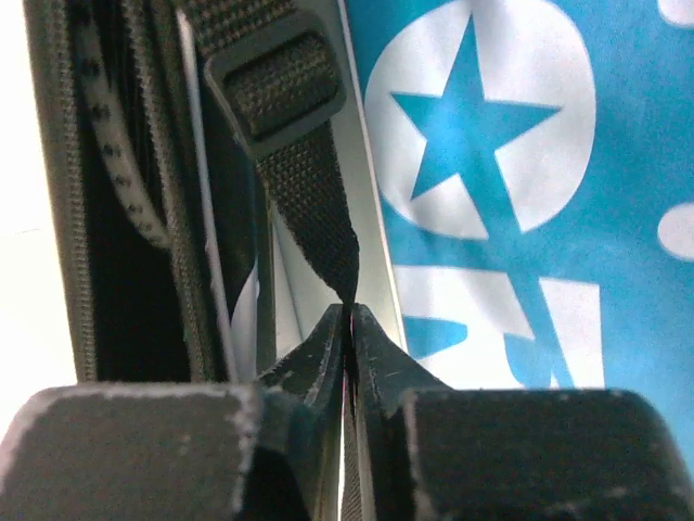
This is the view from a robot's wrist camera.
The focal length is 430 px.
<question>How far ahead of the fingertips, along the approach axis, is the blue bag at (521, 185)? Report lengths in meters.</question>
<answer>Estimated 0.04 m.</answer>
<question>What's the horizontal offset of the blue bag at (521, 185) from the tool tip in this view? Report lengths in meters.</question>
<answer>0.06 m right to line up with the blue bag at (521, 185).</answer>
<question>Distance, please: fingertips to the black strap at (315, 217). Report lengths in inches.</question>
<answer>The fingertips are 2 in from the black strap at (315, 217).</answer>
